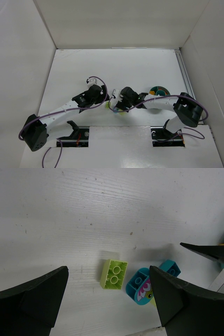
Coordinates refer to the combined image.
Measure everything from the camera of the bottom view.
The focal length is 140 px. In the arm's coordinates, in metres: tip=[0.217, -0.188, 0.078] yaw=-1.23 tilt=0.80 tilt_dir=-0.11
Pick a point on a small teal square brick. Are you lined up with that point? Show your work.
Small teal square brick: at (170, 268)
Spot straight below the gripper: (91, 257)
Error right in the image ≈ 0.150 m
Error up in the image ≈ -0.034 m
Image right, in the arm's axes = (cos(yaw), sin(yaw)) = (cos(-1.23), sin(-1.23)) = (0.334, -0.942)
Image up, in the arm's axes = (-sin(yaw), cos(yaw)) = (0.942, 0.334)
Move = error right · image right + error up · image up = 0.150 · (0.334, -0.942) + (-0.034) · (0.942, 0.334) = (0.018, -0.153) m
New position = tip + move = (0.217, -0.188) + (0.018, -0.153) = (0.235, -0.341) m
Length of the move = √(0.018² + (-0.153)²) = 0.154 m
Lined up (within 0.02 m)? 0.154 ≥ 0.02, so no
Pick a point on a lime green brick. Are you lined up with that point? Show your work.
Lime green brick: at (114, 274)
Spot straight below the gripper: (91, 257)
Error right in the image ≈ 0.031 m
Error up in the image ≈ -0.027 m
Image right, in the arm's axes = (cos(yaw), sin(yaw)) = (cos(-1.23), sin(-1.23)) = (0.334, -0.942)
Image up, in the arm's axes = (-sin(yaw), cos(yaw)) = (0.942, 0.334)
Move = error right · image right + error up · image up = 0.031 · (0.334, -0.942) + (-0.027) · (0.942, 0.334) = (-0.015, -0.038) m
New position = tip + move = (0.217, -0.188) + (-0.015, -0.038) = (0.202, -0.226) m
Length of the move = √((-0.015)² + (-0.038)²) = 0.041 m
Lined up (within 0.02 m)? 0.041 ≥ 0.02, so no
